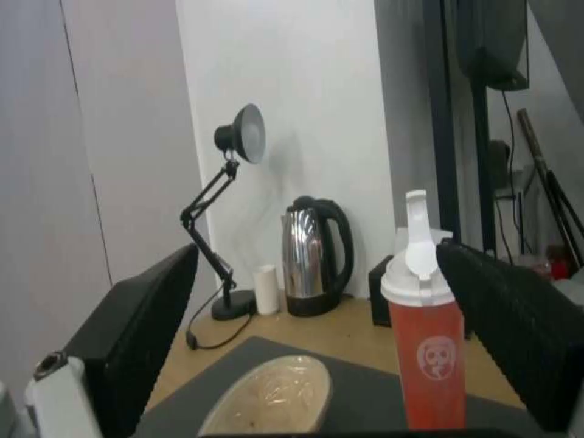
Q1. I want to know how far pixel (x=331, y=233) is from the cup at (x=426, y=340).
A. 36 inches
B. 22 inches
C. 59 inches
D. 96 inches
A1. B.

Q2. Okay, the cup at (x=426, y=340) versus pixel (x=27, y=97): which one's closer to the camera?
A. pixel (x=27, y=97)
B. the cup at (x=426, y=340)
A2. B.

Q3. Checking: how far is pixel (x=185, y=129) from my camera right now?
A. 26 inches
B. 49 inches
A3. B.

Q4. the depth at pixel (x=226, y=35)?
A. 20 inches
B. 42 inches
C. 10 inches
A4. B.

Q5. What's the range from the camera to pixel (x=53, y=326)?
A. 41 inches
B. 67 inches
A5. A.

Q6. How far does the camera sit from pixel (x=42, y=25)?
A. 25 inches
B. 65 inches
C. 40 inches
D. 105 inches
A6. C.

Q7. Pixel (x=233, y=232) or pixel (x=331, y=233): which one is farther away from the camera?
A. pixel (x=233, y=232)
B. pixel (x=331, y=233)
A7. A.

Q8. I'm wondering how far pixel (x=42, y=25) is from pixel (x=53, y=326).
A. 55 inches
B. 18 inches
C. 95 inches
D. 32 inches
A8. D.

